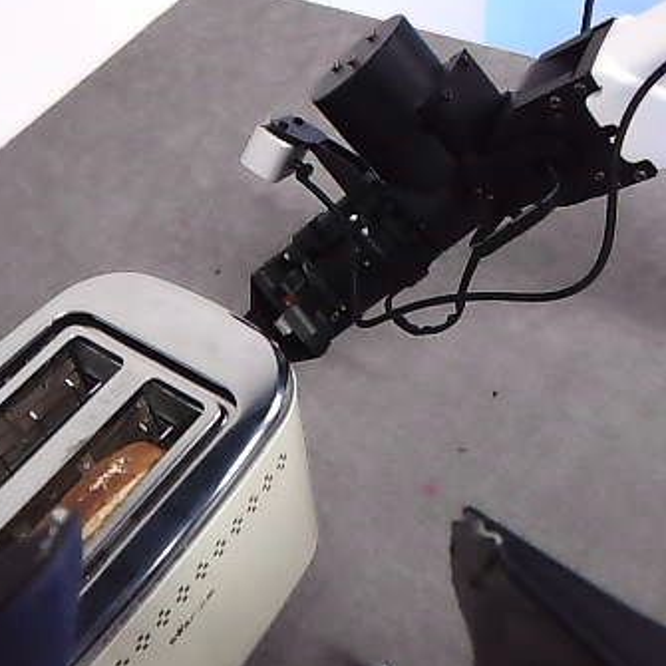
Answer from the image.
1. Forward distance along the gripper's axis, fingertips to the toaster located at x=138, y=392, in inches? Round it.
About 12 in
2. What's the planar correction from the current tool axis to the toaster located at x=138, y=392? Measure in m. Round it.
Left 0.06 m; down 0.10 m
